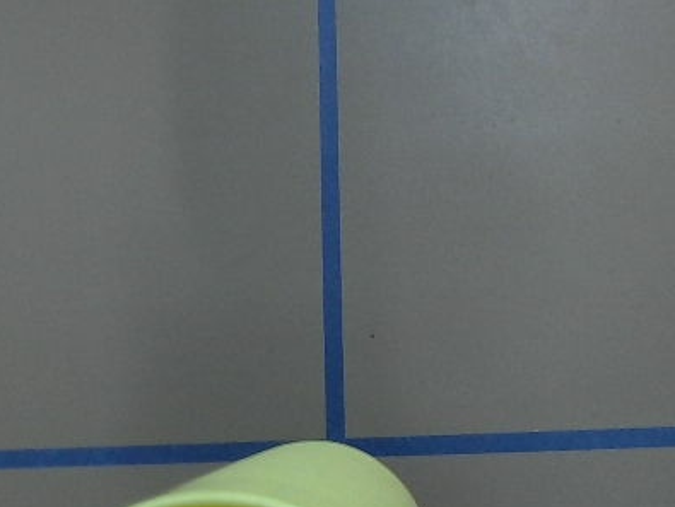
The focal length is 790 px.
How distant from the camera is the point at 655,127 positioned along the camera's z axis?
410mm

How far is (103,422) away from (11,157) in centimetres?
15.8

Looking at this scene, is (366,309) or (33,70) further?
(33,70)

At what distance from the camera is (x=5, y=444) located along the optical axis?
436 mm

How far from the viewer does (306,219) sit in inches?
16.88

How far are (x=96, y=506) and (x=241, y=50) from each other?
0.26 meters

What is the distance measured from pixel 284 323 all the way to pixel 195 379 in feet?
0.18

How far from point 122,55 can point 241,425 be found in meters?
0.22

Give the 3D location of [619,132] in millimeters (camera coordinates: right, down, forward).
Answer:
(151, -65, 412)

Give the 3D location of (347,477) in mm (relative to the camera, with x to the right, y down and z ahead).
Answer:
(2, 49, 175)

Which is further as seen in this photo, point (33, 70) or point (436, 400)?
point (33, 70)

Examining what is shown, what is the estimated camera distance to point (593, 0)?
421mm

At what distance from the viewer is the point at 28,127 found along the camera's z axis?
1.491 feet

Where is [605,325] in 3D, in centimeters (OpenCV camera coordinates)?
(13.8, 3.7, 40.3)

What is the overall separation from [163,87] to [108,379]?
6.45 inches

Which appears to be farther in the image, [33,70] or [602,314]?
[33,70]

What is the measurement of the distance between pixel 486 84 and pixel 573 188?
7.4cm

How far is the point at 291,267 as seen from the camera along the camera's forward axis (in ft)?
1.40

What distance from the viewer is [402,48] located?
43.2 centimetres

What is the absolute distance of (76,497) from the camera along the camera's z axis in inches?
16.86

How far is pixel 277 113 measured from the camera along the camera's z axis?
43.7 cm
